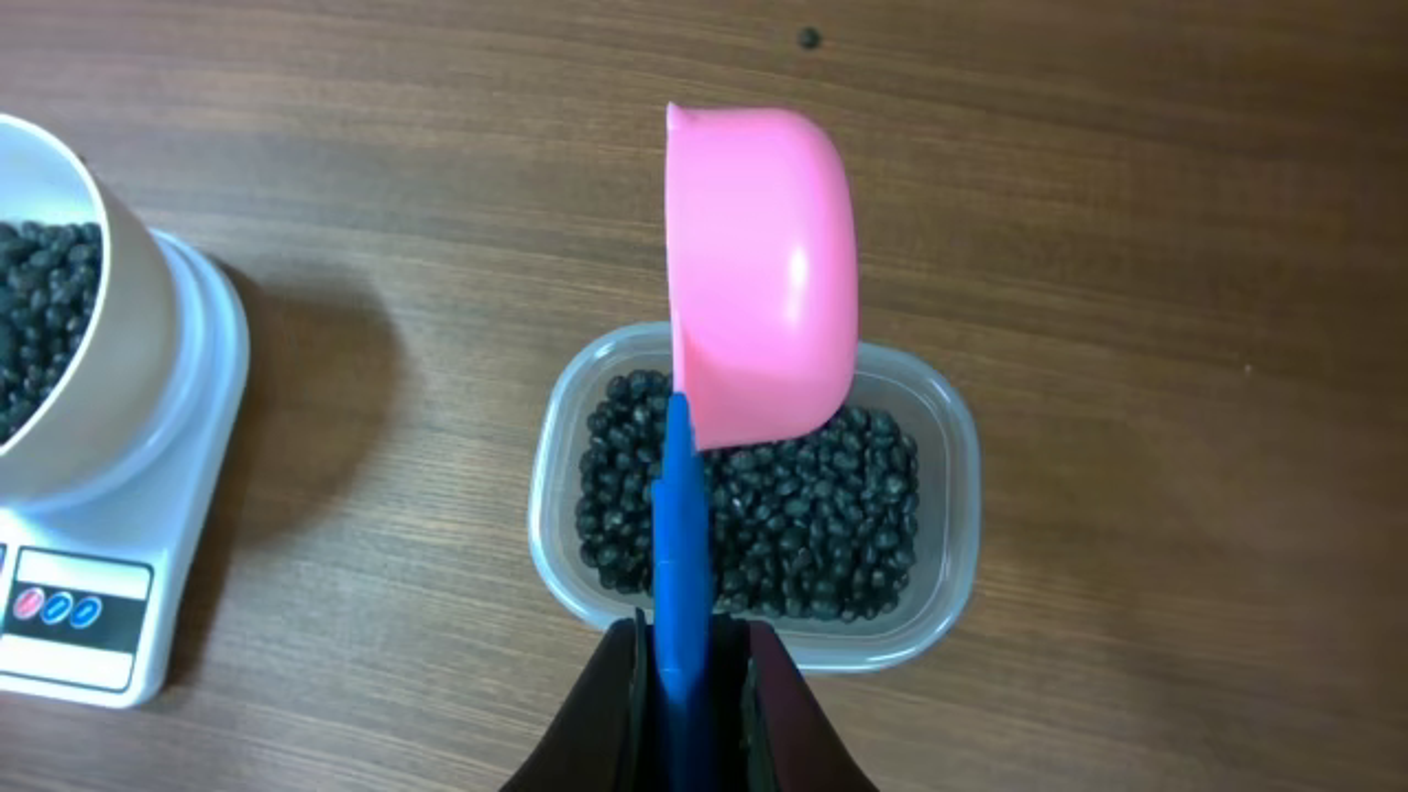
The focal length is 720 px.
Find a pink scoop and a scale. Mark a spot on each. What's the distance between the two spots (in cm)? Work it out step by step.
Pink scoop: pixel (760, 229), depth ≈ 12.6 cm
Scale: pixel (95, 542), depth ≈ 31.7 cm
Offset in the image plane ≈ 29.7 cm
Depth offset = 31.7 − 12.6 = 19.1 cm
Total distance = √(offset in the image plane² + depth offset²) = √(29.7² + 19.1²) = 35.3 cm
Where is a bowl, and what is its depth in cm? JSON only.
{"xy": [832, 647], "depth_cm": 24.4}
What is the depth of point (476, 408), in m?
0.347
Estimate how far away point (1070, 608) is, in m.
0.307
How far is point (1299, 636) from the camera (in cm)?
29.9
